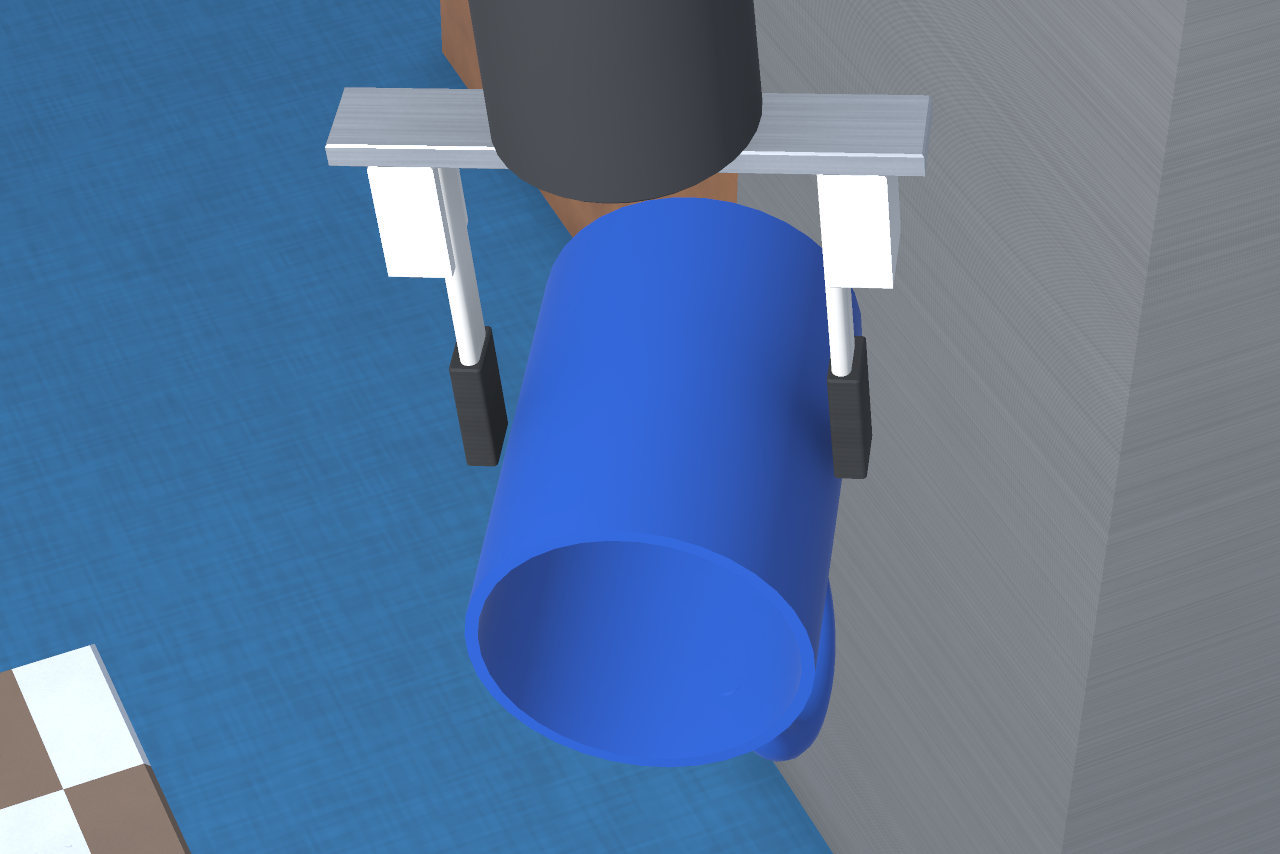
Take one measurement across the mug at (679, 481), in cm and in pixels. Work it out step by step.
True span ≈ 7.8 cm
Opposite edges: (500, 476), (840, 487)
Apparent span = sqrt((840 - 500)^2 + (487 - 476)^2) = 340 px
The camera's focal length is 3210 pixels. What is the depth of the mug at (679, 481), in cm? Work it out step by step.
Depth = focal length * true span / apparent span = 3210 * 7.8 / 340 = 73.6 cm
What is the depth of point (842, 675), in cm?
181.6
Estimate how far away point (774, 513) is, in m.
0.701
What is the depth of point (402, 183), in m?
0.683
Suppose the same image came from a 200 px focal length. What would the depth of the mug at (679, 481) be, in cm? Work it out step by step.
Depth = focal length * true span / apparent span = 200 * 7.8 / 340 = 4.6 cm
